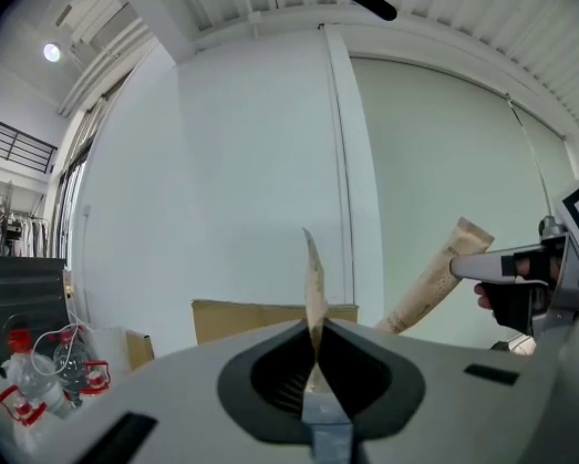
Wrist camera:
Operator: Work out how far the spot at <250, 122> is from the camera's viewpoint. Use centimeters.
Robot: about 66.5 centimeters
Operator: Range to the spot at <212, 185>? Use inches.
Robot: about 25.7 inches
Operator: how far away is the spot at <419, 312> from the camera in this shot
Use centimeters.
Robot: about 16.7 centimeters
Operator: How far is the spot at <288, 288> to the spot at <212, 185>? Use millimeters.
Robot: about 503 millimeters
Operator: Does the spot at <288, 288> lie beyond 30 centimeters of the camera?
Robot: yes
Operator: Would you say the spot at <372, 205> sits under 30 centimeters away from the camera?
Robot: no
